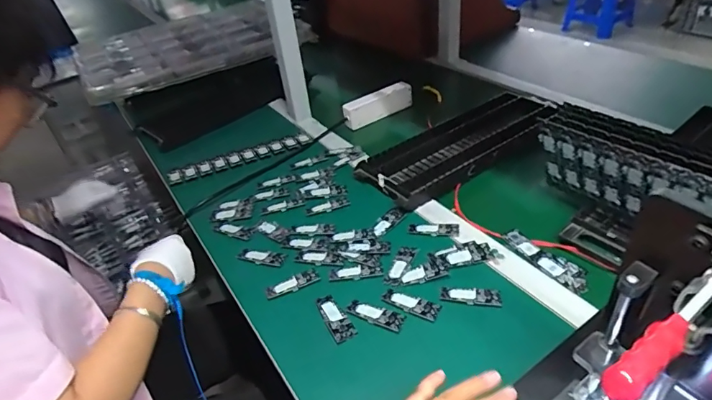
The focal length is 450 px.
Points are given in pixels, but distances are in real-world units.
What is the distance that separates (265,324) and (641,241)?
0.43 meters

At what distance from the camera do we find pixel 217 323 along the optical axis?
951mm

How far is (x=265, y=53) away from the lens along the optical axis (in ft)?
3.88

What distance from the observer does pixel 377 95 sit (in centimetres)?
101.6

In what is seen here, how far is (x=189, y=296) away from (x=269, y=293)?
646 millimetres

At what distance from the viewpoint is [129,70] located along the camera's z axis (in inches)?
44.34

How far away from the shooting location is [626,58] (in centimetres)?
118.5

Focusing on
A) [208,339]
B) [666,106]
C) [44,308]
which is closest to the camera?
[44,308]

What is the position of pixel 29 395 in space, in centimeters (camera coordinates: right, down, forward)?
(-30.4, 18.2, 42.2)

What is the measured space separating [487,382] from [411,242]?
0.984 feet

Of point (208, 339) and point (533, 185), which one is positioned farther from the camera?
point (208, 339)

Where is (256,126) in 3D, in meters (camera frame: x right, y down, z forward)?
(-0.229, -0.168, 1.043)

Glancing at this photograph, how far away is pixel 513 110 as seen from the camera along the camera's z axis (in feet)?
3.07

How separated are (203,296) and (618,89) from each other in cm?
119.9

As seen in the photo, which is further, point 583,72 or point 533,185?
point 583,72

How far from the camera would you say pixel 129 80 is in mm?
1082

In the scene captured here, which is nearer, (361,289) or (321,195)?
(361,289)

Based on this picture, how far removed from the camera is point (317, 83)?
4.094 ft

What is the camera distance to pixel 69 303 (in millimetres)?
555

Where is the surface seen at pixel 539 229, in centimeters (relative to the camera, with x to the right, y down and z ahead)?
(33.9, 5.5, 84.1)

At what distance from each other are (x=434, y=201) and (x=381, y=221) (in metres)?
0.10

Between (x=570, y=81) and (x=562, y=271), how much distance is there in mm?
762

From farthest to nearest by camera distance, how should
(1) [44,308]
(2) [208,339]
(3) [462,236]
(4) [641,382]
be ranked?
(2) [208,339] > (3) [462,236] > (1) [44,308] > (4) [641,382]
